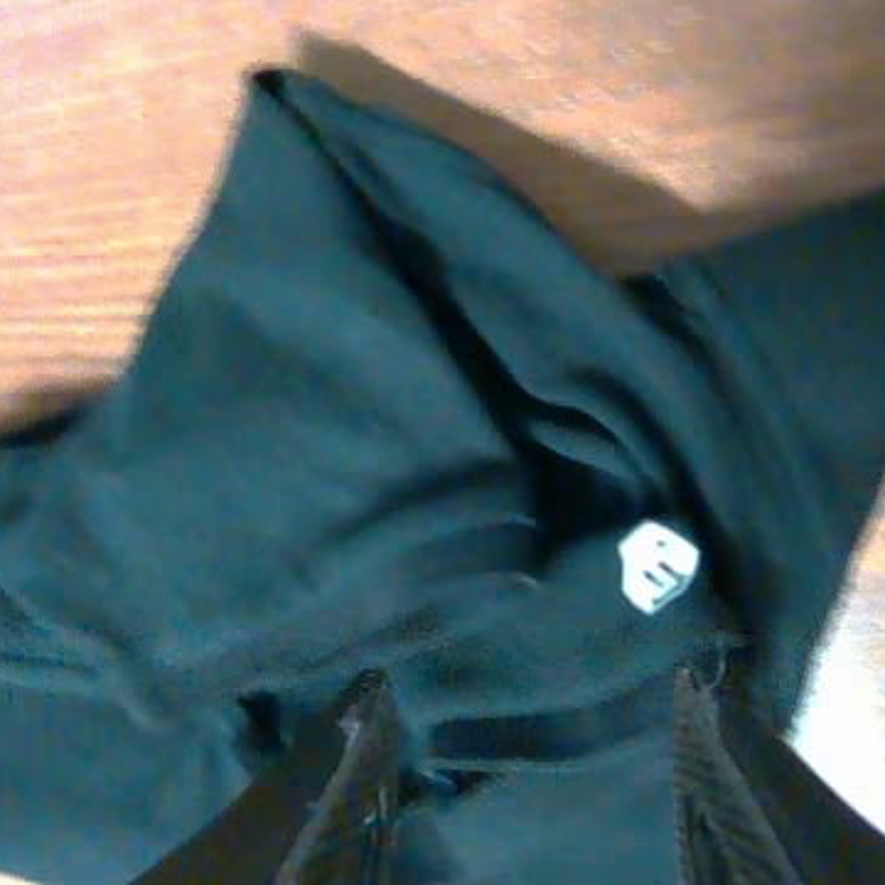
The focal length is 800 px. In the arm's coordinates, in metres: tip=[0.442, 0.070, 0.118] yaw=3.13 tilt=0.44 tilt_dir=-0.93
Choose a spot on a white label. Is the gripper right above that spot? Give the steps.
White label: at (660, 554)
Going straight down, the gripper lands at: (646, 548)
Error right in the picture ≈ 0.003 m
Error up in the picture ≈ -0.002 m
Picture right, in the arm's axes = (cos(yaw), sin(yaw)) = (cos(3.13), sin(3.13)) = (-1.000, 0.012)
Picture up, in the arm's axes = (-sin(yaw), cos(yaw)) = (-0.012, -1.000)
Move = error right × picture right + error up × picture up = 0.003 × (-1.000, 0.012) + (-0.002) × (-0.012, -1.000) = (-0.003, 0.002) m
Target = tip + move = (0.442, 0.070) + (-0.003, 0.002) = (0.439, 0.072) m
Length of the move = √((-0.003)² + 0.002²) = 0.004 m
Lined up (within 0.02 m)? 0.004 < 0.02, so yes
